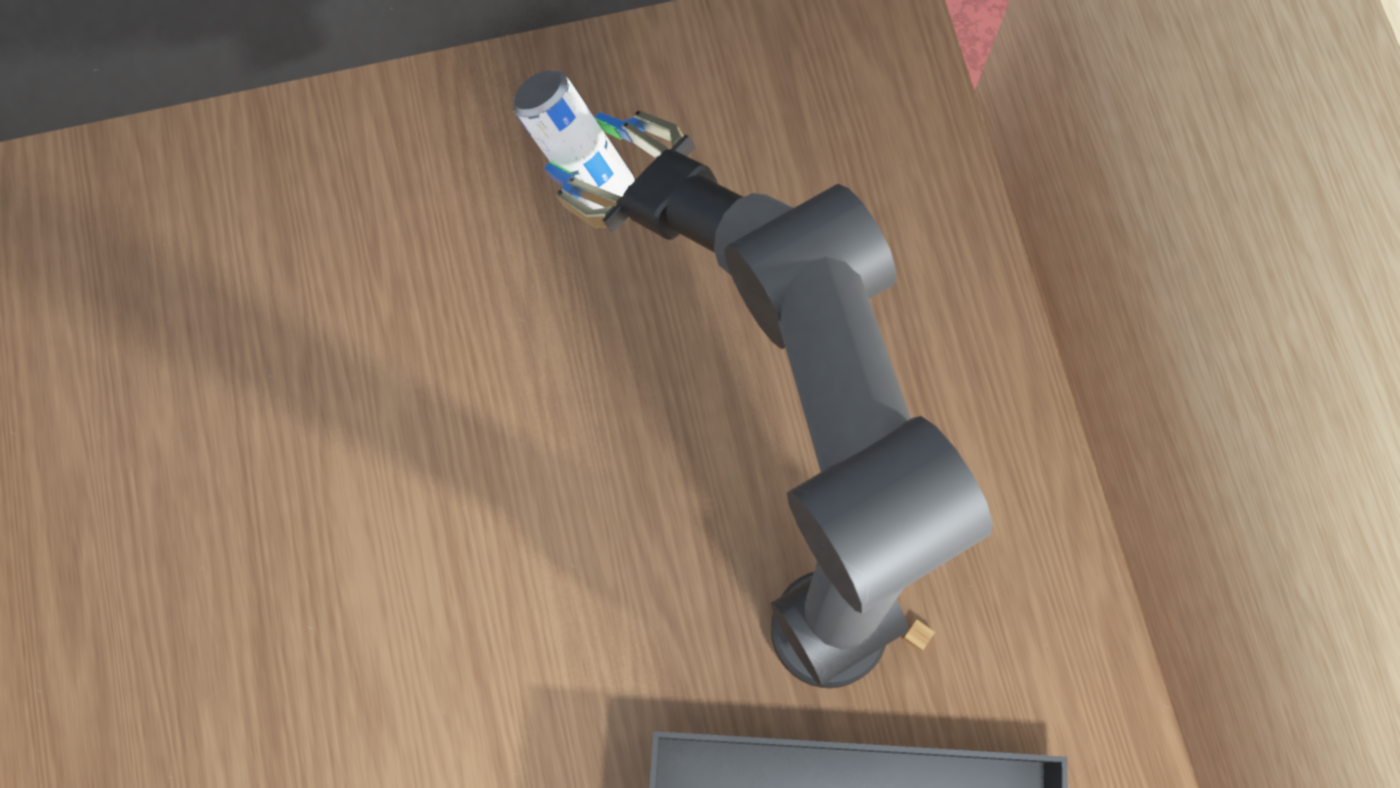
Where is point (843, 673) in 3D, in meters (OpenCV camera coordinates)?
(0.138, 0.268, 1.306)

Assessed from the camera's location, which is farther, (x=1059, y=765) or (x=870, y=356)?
(x=1059, y=765)

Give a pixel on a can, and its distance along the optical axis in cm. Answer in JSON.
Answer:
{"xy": [569, 132], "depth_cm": 115.1}

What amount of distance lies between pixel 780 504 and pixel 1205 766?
0.717m

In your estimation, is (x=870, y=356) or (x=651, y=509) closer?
(x=870, y=356)

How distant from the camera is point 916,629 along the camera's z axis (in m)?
1.331

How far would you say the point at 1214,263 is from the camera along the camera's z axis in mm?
1359

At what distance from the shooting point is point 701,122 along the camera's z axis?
4.928 ft

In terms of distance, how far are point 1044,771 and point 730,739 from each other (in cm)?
31.1

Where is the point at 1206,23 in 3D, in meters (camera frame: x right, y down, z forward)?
(0.470, -0.344, 1.265)

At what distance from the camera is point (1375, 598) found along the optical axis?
119.7cm

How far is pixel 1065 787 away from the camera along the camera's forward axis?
1.239 m

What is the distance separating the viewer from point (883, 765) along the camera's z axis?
1314 mm

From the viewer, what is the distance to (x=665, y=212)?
1.073 m

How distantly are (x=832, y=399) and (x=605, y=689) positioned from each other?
1.902 ft

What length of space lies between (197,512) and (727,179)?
2.147 feet

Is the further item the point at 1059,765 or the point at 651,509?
the point at 651,509

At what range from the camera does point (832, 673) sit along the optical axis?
1.208 meters
